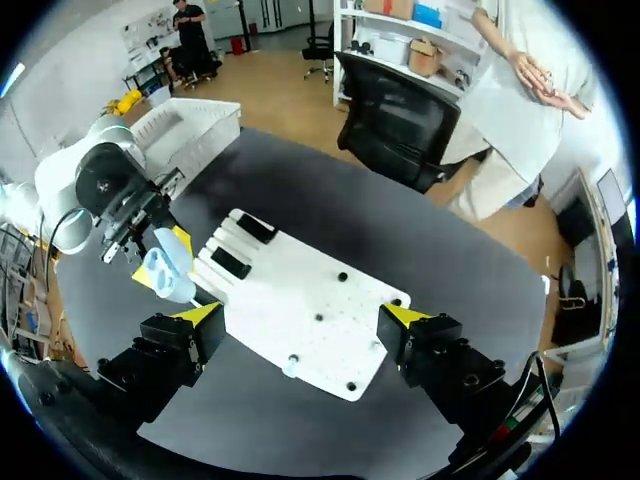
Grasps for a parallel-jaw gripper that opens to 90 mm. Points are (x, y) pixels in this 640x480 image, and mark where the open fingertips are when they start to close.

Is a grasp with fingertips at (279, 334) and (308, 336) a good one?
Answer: No

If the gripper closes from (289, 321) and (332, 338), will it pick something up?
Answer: No

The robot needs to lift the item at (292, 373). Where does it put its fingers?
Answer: [[276, 361], [306, 364]]

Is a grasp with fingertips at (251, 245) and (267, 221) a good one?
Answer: Yes

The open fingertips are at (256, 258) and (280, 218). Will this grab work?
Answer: Yes

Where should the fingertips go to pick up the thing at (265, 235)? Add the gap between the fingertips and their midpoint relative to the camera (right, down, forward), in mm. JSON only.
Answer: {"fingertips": [[250, 244], [268, 221]], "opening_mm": 42, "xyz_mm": [-69, 0, 294]}

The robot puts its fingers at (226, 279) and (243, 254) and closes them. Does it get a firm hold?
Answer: Yes

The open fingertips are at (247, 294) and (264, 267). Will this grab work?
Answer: No

